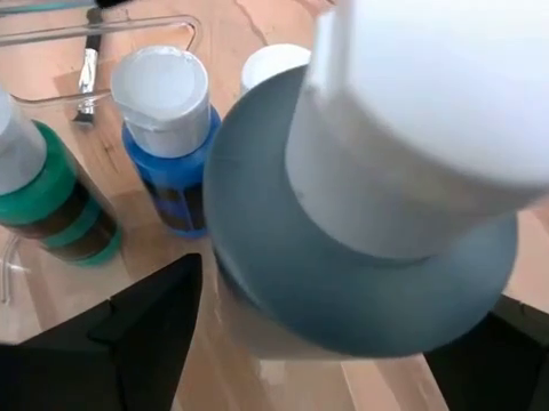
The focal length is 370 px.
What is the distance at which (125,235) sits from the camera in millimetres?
188

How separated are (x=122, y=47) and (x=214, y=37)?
0.193 feet

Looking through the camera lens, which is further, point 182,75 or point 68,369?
point 182,75

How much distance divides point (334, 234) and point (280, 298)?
13 millimetres

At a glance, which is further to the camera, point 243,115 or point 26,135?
point 26,135

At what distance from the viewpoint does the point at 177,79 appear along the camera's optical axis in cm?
10.2

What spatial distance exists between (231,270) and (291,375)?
13.3cm

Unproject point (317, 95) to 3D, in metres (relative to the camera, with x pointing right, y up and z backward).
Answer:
(0.005, 0.012, -0.040)

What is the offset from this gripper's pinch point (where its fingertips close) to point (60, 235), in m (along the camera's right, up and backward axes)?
(-0.087, 0.008, -0.024)

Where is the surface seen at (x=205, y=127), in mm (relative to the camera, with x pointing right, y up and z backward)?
(-21, 24, -112)

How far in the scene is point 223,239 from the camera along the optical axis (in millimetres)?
61

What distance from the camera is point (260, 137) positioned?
62 millimetres

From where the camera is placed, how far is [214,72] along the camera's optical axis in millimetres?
235

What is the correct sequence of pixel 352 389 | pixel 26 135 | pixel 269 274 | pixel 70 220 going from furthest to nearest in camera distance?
pixel 352 389 > pixel 70 220 > pixel 26 135 > pixel 269 274

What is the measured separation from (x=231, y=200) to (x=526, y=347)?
55mm

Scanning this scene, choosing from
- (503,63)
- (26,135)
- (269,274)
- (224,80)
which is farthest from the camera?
(224,80)

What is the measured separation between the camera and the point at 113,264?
0.18 metres

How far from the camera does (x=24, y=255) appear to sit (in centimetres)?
17.9

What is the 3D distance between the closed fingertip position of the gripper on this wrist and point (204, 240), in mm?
95

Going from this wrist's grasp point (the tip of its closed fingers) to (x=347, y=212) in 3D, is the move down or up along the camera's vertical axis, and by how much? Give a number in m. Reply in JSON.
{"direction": "up", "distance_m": 0.018}

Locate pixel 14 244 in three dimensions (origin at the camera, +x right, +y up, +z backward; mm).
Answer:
(-129, -19, -180)

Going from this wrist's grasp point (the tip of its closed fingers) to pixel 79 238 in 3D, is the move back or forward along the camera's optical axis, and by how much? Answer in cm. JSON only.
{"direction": "forward", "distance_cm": 3.4}

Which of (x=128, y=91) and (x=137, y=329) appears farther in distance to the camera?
(x=128, y=91)

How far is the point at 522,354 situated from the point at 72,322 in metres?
0.08

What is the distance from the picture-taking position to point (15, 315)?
0.17 meters

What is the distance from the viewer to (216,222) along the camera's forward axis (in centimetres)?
6.2

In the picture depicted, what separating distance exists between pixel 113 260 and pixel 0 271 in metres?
0.05
